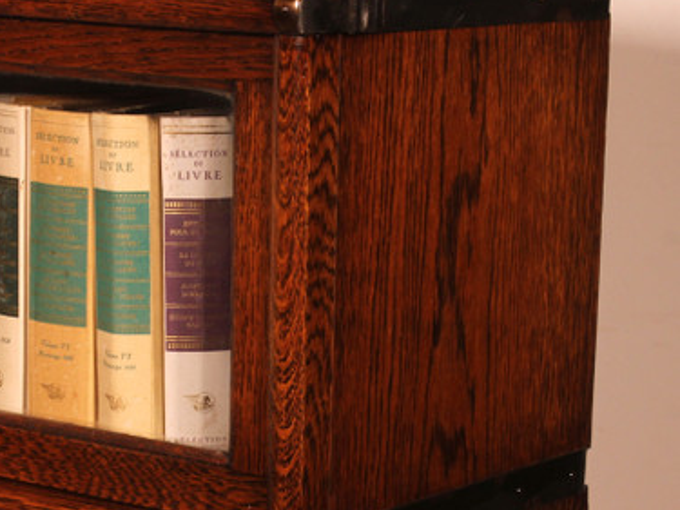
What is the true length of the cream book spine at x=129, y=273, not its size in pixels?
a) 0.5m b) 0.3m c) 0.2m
c)
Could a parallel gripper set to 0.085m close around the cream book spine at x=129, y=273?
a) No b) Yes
b)
